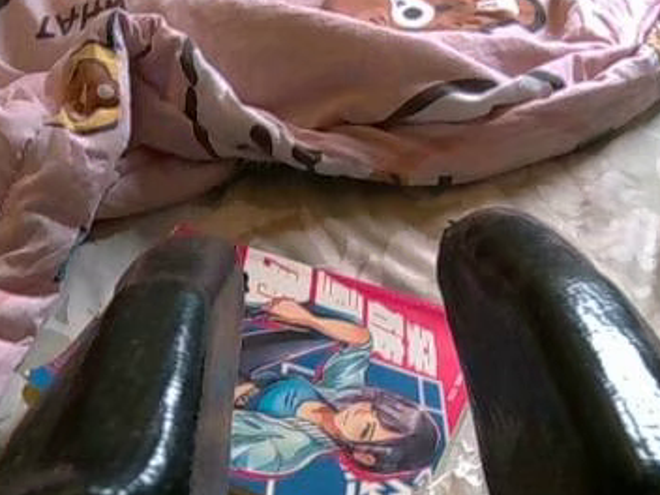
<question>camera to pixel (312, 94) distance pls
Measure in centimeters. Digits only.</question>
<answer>50</answer>
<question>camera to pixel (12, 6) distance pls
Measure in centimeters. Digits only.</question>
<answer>55</answer>
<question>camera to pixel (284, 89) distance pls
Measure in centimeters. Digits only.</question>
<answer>50</answer>
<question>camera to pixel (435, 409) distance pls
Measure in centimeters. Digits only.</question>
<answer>37</answer>
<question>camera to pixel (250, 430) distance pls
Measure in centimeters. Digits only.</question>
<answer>36</answer>
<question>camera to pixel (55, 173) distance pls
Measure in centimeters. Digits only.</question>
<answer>43</answer>
